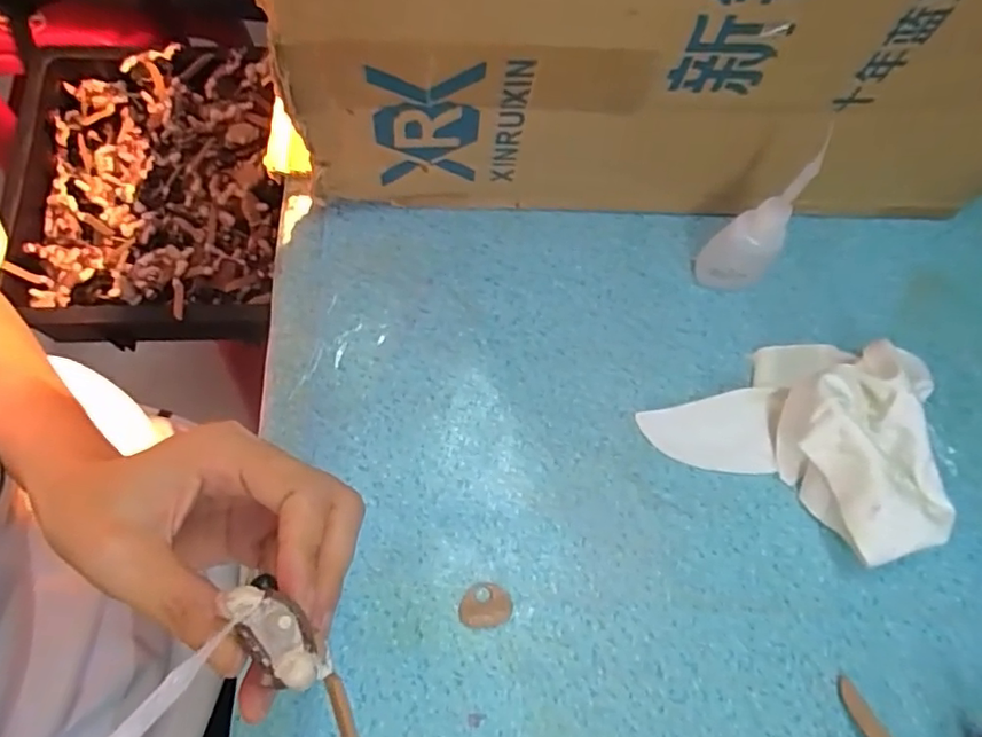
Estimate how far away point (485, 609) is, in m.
0.301
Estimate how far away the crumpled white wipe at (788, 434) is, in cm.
32.1
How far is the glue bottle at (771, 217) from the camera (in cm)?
32.3
